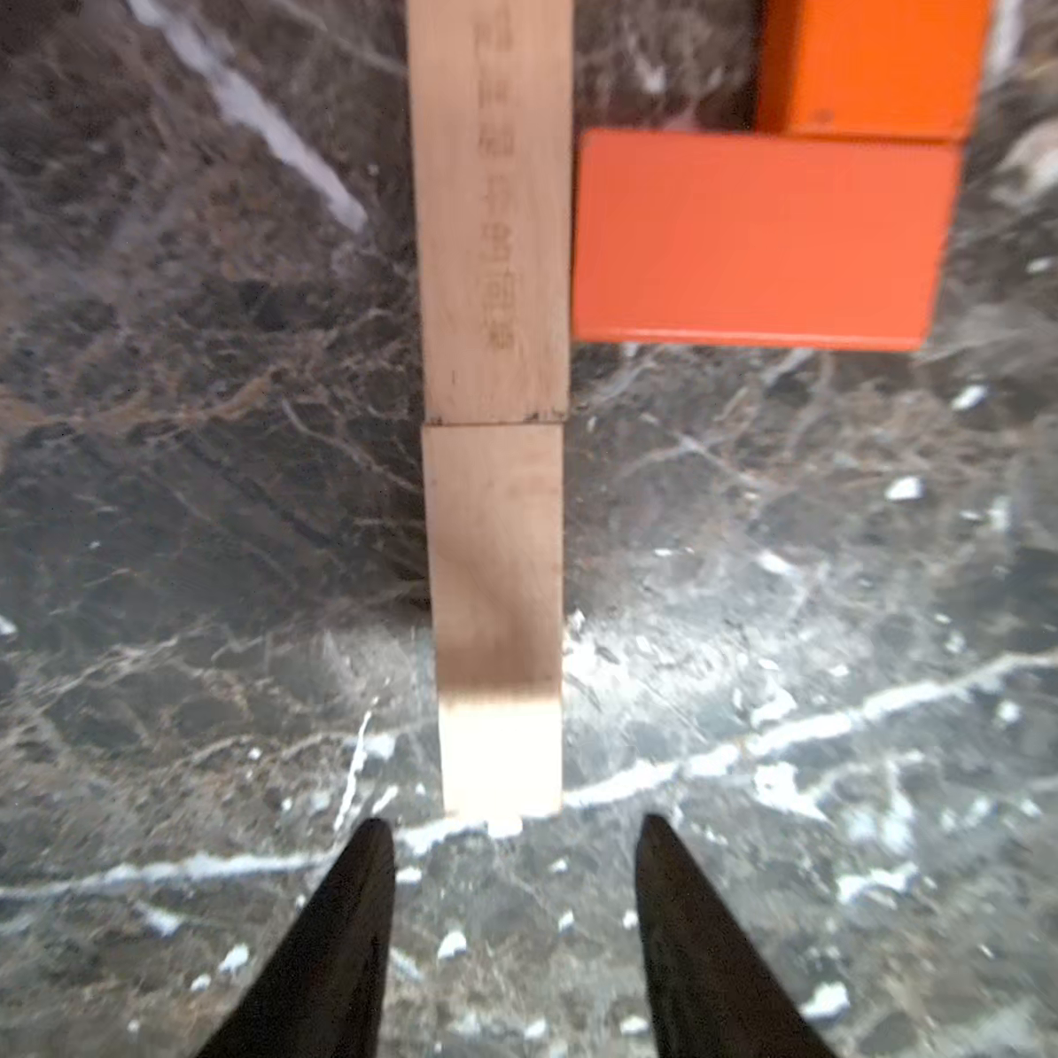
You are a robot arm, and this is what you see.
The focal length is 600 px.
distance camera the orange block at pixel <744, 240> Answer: It's 9.6 centimeters away.
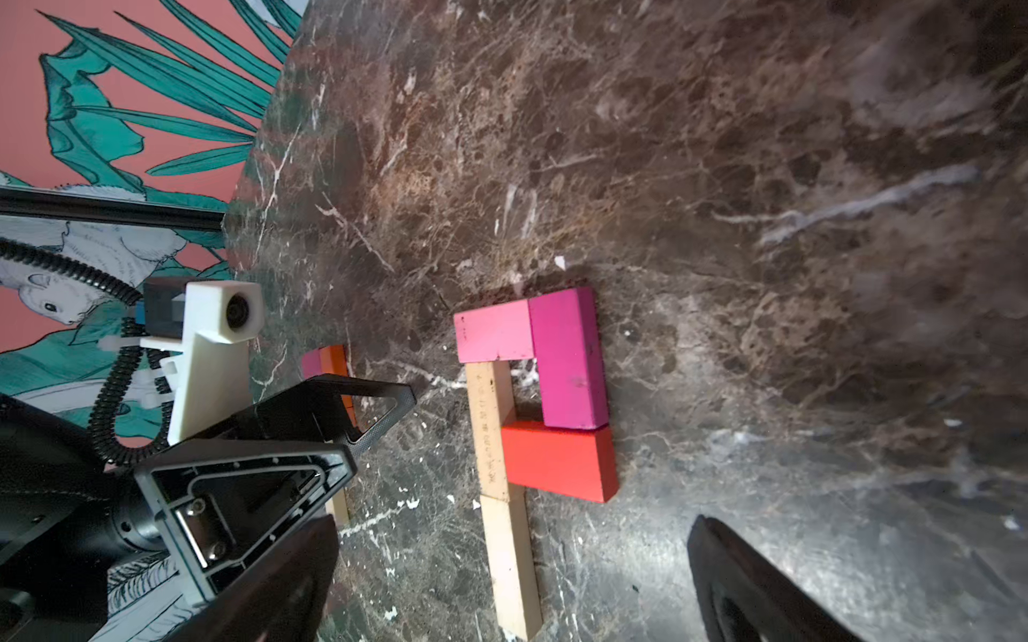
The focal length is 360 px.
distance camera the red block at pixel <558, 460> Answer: It's 17.5 centimeters away.
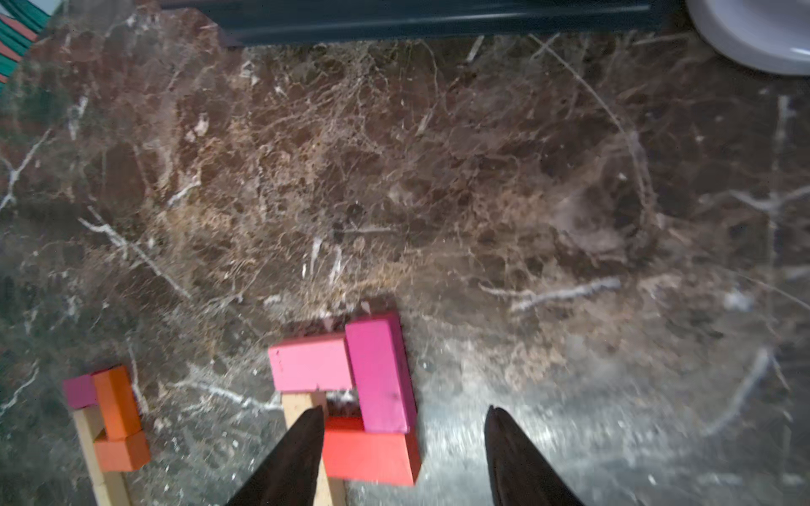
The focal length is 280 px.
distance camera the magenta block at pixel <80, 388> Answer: It's 28.4 centimeters away.
